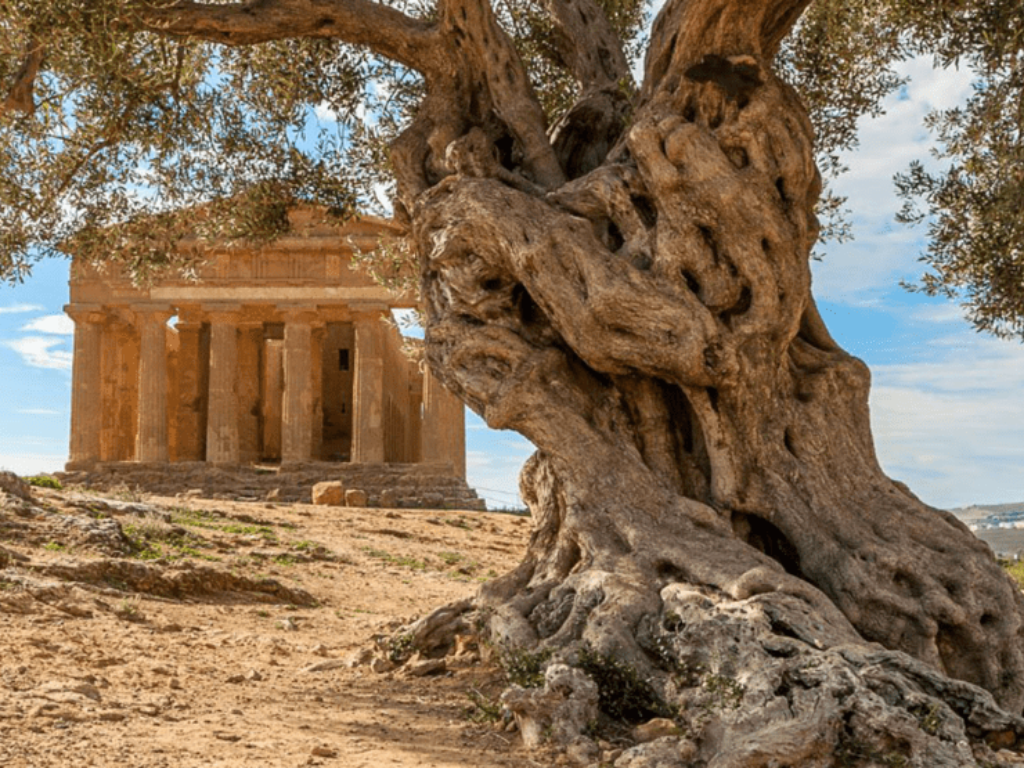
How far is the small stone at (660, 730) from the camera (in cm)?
553.9
